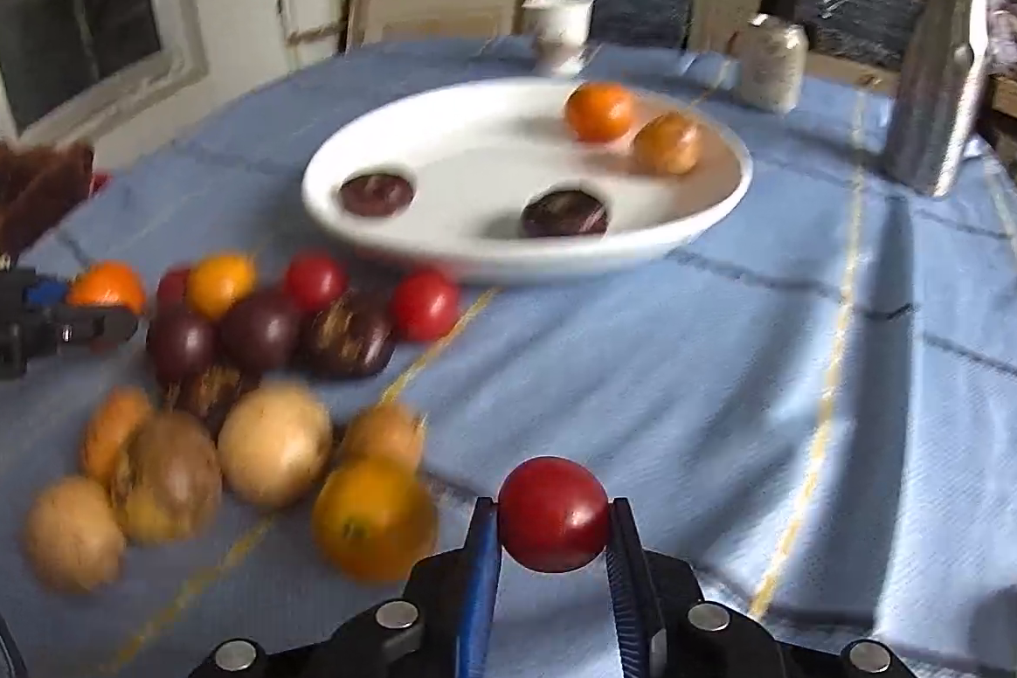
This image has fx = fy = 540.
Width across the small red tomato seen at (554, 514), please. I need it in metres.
It measures about 0.024 m.
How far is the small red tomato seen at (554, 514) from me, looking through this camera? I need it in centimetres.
I'd say 10.9 cm.
